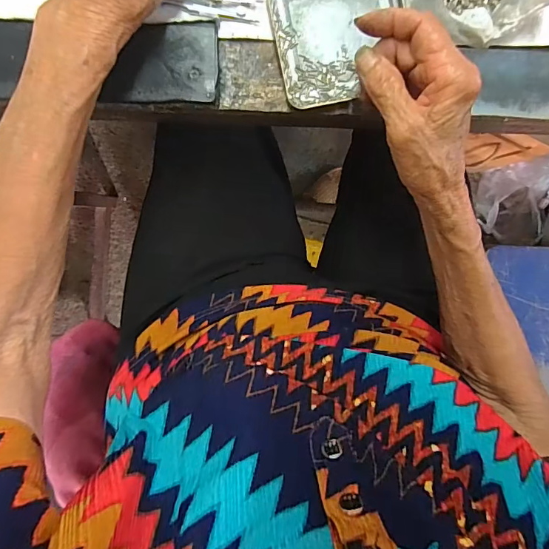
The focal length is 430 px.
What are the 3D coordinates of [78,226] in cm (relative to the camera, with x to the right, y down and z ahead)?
(-42.2, -11.3, 95.4)

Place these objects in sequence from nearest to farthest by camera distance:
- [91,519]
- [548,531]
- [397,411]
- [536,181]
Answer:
1. [91,519]
2. [548,531]
3. [397,411]
4. [536,181]

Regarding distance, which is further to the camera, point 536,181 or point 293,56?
point 536,181

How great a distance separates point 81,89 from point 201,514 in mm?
232

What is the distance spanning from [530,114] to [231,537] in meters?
0.335

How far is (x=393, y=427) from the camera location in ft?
0.904

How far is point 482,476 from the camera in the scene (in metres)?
0.251

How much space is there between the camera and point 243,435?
269mm

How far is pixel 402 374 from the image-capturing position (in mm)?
297

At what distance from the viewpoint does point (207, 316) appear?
385mm

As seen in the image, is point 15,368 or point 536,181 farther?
point 536,181

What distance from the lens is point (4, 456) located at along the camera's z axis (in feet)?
0.685

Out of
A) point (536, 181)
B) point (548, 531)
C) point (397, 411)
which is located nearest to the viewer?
point (548, 531)

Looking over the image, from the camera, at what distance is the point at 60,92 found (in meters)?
0.235

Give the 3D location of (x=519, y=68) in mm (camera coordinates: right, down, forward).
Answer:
(188, -159, 300)

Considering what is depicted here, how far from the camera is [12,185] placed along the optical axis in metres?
0.239

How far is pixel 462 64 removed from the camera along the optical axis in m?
0.218

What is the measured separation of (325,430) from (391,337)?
100 millimetres

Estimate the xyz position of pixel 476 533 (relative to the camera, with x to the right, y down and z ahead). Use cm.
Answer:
(9.7, 12.0, 22.6)

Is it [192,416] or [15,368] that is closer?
[15,368]

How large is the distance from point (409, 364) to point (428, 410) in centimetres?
3.4

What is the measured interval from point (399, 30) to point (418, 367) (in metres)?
0.217

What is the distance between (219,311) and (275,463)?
0.501ft
